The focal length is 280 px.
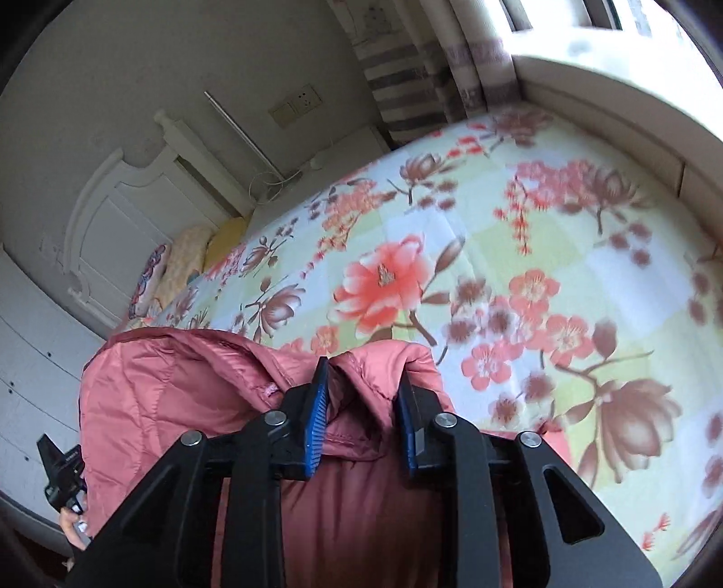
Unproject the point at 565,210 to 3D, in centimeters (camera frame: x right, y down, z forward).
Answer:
(13.4, -5.8, 14.2)

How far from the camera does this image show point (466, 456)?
6.2 centimetres

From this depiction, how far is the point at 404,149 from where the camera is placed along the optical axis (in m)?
0.291

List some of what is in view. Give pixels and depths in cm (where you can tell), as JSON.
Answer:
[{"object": "jacket", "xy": [181, 385], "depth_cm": 15.8}, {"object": "flowered cover", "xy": [542, 272], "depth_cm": 13.2}, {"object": "white headboard", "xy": [118, 217]}]

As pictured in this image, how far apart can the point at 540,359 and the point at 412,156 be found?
0.244m

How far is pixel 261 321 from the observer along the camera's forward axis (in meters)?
0.243

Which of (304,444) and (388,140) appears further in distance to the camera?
(388,140)

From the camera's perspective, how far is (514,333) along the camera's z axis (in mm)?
124

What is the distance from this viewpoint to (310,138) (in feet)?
2.826

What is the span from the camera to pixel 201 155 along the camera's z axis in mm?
789

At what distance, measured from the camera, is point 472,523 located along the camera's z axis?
0.042 metres

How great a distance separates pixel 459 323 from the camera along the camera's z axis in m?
0.144

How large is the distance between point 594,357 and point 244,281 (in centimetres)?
33.0

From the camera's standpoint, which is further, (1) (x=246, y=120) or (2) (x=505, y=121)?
(1) (x=246, y=120)

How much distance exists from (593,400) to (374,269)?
164 millimetres

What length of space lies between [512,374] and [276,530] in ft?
0.376

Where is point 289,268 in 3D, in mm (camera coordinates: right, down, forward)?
(-72, -29, 267)

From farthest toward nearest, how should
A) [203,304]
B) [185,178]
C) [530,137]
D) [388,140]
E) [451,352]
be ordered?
[185,178]
[388,140]
[203,304]
[530,137]
[451,352]
